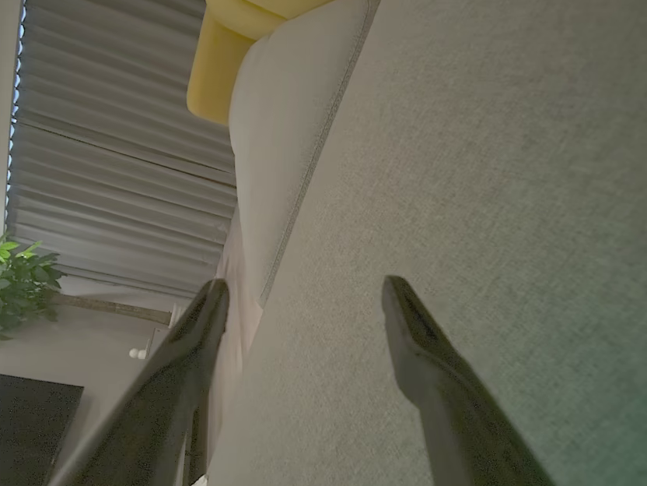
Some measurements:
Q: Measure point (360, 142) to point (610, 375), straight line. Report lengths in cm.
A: 21.9 centimetres
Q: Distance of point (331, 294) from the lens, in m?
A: 0.261 metres
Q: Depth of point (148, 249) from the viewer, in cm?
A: 385.1 centimetres
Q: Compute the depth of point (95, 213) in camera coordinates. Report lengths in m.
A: 3.596 metres
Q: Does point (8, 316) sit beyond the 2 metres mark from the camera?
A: yes
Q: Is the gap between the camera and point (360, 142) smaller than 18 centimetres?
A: no
